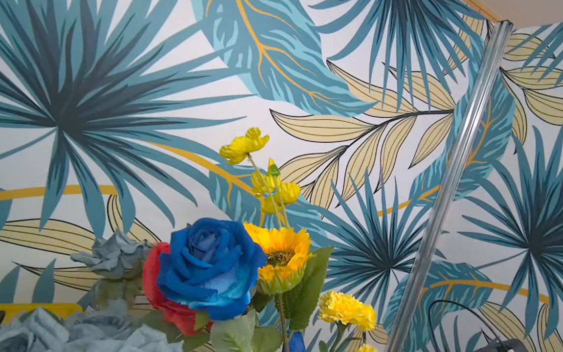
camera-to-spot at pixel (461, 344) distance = 0.81 metres.
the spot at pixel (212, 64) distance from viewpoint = 0.63 metres.
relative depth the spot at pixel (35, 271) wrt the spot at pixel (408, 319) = -0.39 metres.
